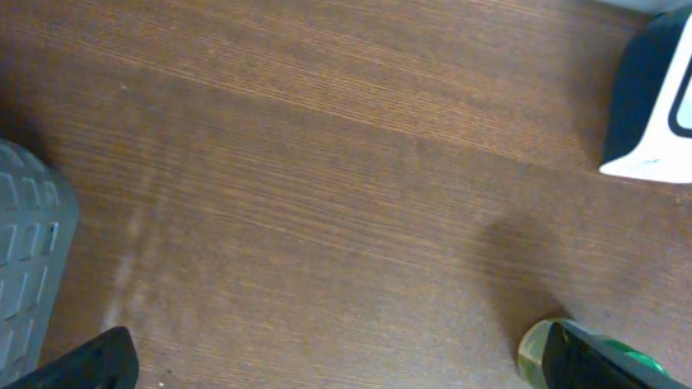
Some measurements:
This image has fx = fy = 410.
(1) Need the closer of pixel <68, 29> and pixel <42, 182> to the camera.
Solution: pixel <42, 182>
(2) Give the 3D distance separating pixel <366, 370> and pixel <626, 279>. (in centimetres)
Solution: 23.4
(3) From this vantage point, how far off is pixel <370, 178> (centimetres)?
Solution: 33.9
